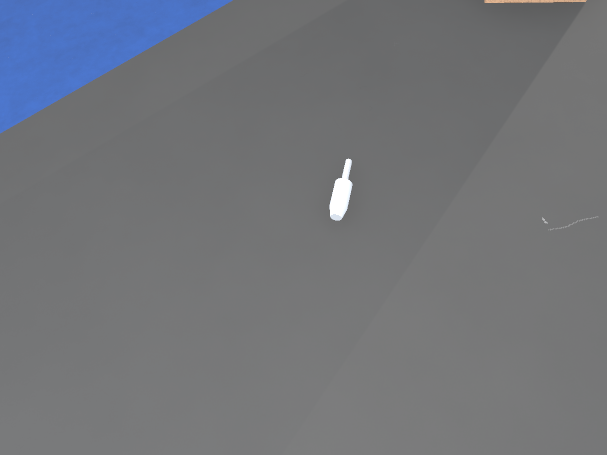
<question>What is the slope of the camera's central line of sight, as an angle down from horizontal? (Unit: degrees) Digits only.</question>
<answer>59</answer>
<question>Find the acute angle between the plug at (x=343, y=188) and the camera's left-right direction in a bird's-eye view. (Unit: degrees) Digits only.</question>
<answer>77</answer>
